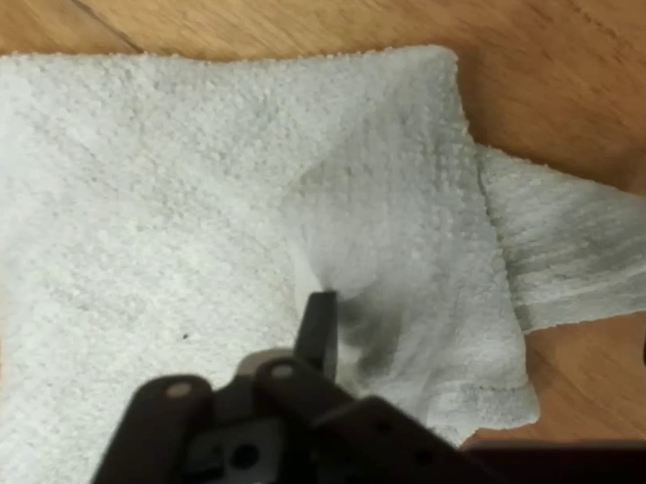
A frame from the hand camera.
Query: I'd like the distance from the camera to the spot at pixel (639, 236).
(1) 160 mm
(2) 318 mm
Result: 1
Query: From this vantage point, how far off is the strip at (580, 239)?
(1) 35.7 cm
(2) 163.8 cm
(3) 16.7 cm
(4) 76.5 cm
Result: 3
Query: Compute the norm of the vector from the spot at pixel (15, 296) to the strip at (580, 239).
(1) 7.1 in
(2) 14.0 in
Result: 1
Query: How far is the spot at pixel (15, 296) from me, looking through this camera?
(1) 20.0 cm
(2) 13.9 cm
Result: 1
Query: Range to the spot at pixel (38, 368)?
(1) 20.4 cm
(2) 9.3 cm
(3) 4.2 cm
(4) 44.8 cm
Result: 1
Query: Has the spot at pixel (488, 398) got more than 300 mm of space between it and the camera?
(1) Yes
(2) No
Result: 2
